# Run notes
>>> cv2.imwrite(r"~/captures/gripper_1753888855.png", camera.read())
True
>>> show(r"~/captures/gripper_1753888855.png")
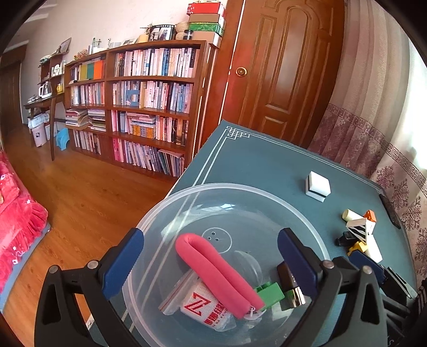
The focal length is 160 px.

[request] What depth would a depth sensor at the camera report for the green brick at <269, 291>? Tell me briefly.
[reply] 11.8 cm.
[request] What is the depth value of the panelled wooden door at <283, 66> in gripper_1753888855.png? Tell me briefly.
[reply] About 80.0 cm.
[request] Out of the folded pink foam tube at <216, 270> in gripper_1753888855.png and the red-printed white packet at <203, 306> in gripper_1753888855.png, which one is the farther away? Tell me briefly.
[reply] The folded pink foam tube is the more distant one.
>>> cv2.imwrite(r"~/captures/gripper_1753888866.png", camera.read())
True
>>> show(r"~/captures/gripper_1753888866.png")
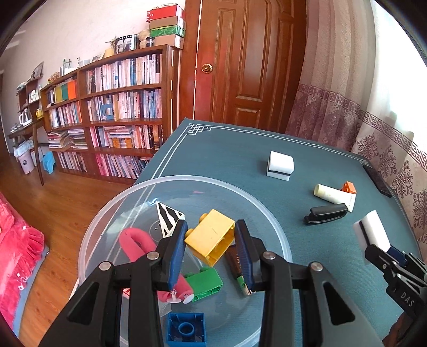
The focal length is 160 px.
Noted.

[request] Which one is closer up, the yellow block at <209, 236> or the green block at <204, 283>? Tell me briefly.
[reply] The nearer one is the yellow block.
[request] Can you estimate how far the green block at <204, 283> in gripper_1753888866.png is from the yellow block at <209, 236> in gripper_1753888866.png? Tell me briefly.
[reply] They're about 5.6 cm apart.
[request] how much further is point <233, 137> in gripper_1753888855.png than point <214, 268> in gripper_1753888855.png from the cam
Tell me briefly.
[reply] Point <233, 137> in gripper_1753888855.png is 31.5 cm farther back.
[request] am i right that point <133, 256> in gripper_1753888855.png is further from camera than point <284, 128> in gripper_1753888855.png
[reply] No
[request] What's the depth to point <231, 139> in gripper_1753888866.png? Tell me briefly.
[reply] The camera is 42.1 cm from point <231, 139> in gripper_1753888866.png.
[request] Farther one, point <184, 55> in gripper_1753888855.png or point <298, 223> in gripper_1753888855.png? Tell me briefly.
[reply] Looks like point <184, 55> in gripper_1753888855.png.
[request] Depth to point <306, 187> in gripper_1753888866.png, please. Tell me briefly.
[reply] The camera is 28.3 cm from point <306, 187> in gripper_1753888866.png.
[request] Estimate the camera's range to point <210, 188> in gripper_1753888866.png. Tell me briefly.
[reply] Approximately 22.3 cm.
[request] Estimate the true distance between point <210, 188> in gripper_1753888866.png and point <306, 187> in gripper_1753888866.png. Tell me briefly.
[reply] About 19.9 cm apart.
